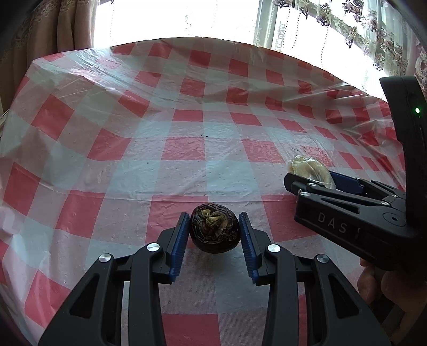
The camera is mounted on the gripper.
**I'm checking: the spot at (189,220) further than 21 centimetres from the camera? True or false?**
False

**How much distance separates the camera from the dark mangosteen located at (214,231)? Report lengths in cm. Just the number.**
10.6

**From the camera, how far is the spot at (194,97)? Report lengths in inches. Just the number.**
13.6

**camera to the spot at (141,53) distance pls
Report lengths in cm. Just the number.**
31.3

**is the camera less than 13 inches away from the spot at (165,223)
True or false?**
True

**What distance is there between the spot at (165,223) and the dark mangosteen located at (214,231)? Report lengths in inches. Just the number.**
2.2

